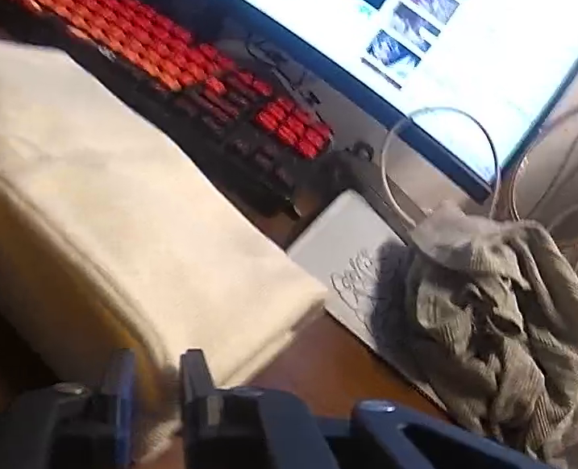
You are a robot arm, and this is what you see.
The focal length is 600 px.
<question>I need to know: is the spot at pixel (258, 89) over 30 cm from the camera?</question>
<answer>Yep</answer>
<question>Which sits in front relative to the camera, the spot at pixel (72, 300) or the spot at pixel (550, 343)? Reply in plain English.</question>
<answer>Of the two, the spot at pixel (72, 300) and the spot at pixel (550, 343), the one nearest the camera is the spot at pixel (72, 300).</answer>
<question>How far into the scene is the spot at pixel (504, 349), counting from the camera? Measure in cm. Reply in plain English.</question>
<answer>Seen from the camera, the spot at pixel (504, 349) lies at a depth of 35.0 cm.</answer>
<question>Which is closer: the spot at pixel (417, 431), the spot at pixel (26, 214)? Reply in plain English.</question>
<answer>Out of the spot at pixel (417, 431) and the spot at pixel (26, 214), closest to the camera is the spot at pixel (417, 431).</answer>
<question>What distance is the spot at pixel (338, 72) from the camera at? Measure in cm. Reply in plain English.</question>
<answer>The spot at pixel (338, 72) is at a depth of 48.7 cm.</answer>
